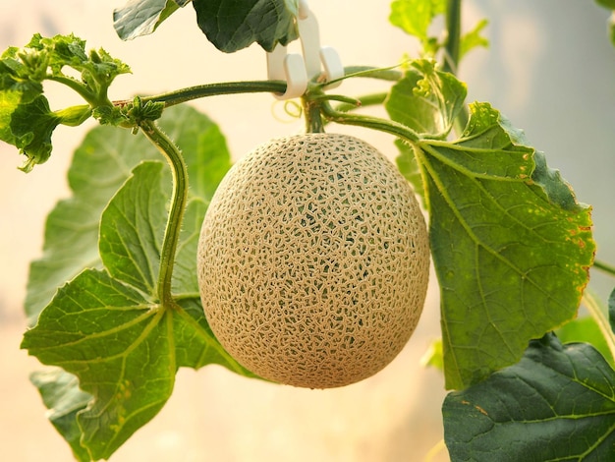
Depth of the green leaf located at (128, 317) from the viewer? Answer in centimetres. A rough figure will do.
72

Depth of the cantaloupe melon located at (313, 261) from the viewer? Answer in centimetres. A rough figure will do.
61

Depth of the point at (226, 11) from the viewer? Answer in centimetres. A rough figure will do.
61

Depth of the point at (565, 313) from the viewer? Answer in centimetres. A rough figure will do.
69

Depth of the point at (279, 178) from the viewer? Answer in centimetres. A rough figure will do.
63

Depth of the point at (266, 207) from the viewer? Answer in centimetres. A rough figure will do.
63

